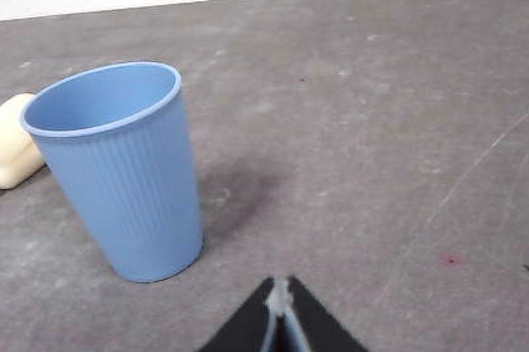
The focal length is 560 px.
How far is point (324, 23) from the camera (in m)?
0.628
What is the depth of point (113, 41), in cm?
70.0
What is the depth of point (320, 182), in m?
0.378
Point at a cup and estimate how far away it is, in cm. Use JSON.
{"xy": [110, 131], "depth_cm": 24.1}
